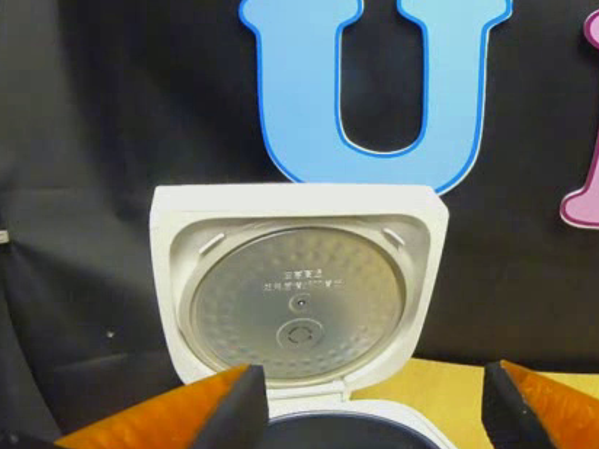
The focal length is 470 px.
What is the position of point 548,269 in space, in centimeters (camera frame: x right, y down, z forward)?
(32.8, 7.8, 55.7)

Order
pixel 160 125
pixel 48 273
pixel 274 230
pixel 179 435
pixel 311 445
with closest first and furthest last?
pixel 179 435 → pixel 274 230 → pixel 311 445 → pixel 160 125 → pixel 48 273

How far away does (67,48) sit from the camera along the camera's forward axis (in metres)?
0.675

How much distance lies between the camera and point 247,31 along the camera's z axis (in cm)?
54.9

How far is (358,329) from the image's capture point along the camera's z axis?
0.425 m

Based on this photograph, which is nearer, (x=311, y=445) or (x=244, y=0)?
(x=311, y=445)

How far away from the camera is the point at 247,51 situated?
56.2cm

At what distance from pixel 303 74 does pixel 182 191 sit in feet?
0.949

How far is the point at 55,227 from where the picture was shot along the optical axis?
75.4 cm

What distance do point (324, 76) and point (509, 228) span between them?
31.8cm

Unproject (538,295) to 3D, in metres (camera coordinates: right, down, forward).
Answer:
(0.331, 0.125, 0.591)

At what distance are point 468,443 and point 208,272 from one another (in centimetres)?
47.3

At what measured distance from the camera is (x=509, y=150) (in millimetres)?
490

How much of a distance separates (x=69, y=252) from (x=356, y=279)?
0.598m

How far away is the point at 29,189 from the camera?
2.368 feet

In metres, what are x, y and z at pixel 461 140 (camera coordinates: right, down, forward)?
(0.187, -0.109, 0.505)

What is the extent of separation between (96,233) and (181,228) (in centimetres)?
54.0

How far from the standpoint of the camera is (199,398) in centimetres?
13.1

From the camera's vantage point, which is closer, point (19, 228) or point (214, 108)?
point (214, 108)

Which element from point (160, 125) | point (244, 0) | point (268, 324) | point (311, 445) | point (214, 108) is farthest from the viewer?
point (160, 125)

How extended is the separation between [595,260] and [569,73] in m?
0.284

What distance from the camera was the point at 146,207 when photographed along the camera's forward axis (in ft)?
2.497

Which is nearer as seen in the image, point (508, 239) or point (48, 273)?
point (508, 239)
